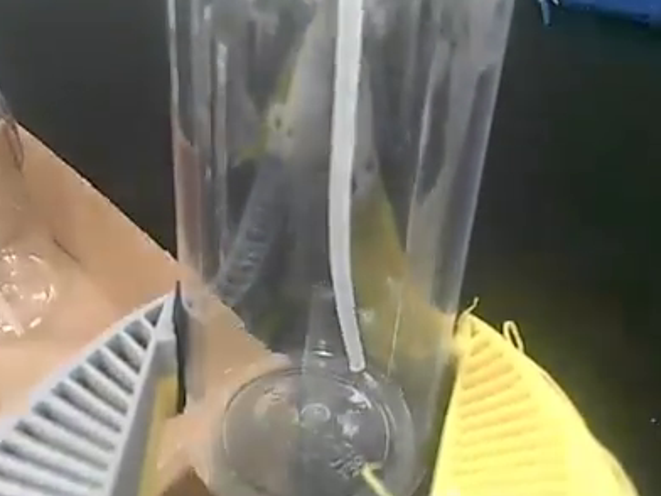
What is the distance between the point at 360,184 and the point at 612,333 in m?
0.21

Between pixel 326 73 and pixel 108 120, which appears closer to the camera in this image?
pixel 326 73

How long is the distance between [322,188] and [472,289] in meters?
0.21

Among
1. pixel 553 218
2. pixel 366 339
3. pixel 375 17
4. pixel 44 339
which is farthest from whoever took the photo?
pixel 553 218

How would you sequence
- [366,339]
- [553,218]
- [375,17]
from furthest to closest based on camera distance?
[553,218] → [366,339] → [375,17]

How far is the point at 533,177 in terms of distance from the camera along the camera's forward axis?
1.122ft

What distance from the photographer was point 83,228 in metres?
0.26

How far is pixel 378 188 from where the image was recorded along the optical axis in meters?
0.10

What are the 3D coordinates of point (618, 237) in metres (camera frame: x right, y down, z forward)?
(0.114, -0.005, 0.316)

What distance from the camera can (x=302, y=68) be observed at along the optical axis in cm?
9.0

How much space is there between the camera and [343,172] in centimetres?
9.7

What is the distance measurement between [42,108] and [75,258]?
115 millimetres

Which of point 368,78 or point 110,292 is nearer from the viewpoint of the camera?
point 368,78

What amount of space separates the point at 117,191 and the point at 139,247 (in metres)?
0.10

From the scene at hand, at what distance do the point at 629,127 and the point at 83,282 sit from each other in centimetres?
25.3

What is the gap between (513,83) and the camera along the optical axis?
15.20 inches

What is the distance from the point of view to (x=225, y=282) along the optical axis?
0.11 metres

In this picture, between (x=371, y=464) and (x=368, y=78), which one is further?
(x=371, y=464)

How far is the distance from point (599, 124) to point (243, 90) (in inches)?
12.03

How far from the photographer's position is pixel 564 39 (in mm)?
411

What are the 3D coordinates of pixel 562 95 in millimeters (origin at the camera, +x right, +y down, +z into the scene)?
(113, -75, 380)

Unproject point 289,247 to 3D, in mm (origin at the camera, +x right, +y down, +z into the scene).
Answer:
(-6, 0, 103)

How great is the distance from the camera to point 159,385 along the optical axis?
0.371 ft
